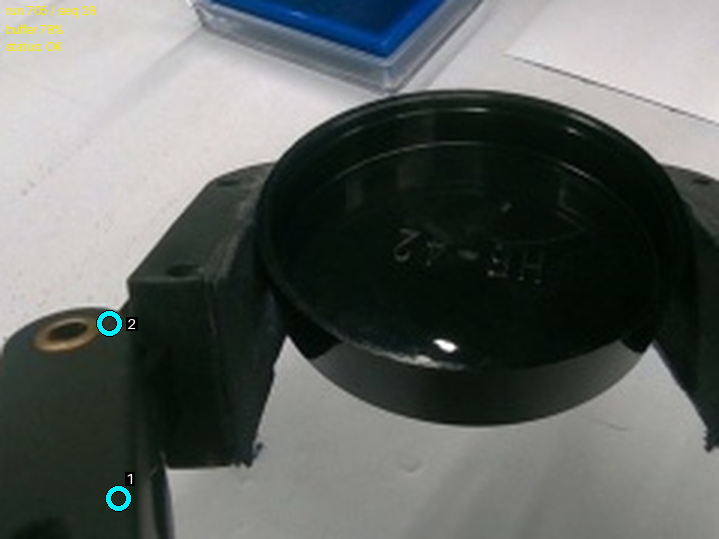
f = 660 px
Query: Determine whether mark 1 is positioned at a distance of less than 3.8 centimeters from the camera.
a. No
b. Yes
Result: a
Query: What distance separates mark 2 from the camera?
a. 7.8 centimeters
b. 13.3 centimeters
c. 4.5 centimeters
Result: a
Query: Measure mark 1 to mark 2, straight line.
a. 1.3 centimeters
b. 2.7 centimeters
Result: b
